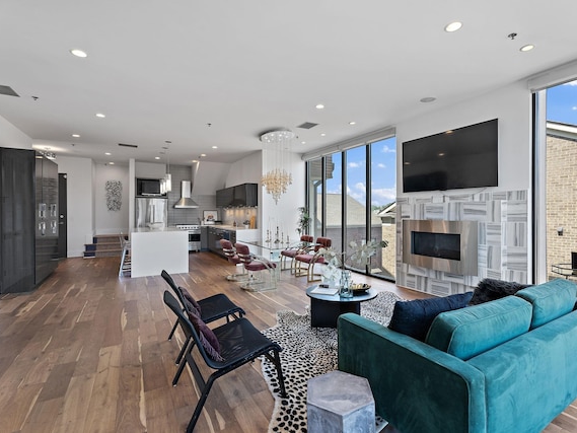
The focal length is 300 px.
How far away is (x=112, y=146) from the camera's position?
7.84m

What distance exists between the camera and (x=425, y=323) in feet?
5.84

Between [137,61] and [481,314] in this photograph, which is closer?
[481,314]

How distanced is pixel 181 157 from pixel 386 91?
7.16m

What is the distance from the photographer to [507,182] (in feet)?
12.8

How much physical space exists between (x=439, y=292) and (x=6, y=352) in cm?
558

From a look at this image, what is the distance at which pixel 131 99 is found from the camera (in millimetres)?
4567

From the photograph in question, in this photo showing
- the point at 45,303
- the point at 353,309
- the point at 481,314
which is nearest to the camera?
the point at 481,314

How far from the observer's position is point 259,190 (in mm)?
8301

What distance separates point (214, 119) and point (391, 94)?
3.10 metres

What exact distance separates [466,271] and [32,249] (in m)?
7.31

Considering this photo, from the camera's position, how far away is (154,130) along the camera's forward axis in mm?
6290

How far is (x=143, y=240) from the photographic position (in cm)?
682

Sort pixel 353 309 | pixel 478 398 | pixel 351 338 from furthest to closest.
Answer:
pixel 353 309 → pixel 351 338 → pixel 478 398

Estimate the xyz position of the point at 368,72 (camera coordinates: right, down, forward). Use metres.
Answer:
(0.97, -1.74, 3.59)

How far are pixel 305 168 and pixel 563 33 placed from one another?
6.34 m

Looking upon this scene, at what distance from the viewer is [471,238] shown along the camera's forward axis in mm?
4236

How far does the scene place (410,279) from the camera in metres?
5.36

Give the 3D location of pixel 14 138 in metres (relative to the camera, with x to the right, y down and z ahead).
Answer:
(-5.31, -1.52, 6.06)

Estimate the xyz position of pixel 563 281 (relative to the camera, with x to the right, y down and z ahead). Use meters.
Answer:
(2.22, 0.52, 2.32)

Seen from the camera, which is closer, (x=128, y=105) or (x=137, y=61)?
(x=137, y=61)

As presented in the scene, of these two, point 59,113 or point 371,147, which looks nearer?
point 59,113

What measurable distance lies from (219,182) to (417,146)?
777cm
